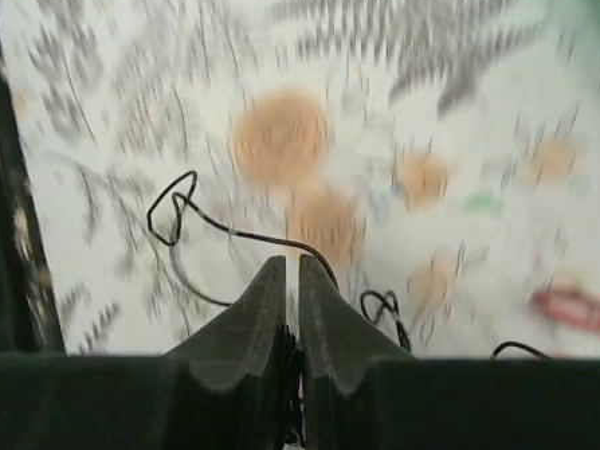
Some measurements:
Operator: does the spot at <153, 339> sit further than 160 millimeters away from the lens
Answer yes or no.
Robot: Yes
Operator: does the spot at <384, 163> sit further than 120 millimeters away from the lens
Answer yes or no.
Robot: Yes
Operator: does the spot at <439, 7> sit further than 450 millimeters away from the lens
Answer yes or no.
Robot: No
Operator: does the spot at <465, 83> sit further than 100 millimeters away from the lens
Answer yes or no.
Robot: Yes
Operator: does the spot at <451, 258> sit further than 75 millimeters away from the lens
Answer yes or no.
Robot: Yes
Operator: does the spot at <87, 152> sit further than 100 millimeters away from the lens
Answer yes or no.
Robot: Yes
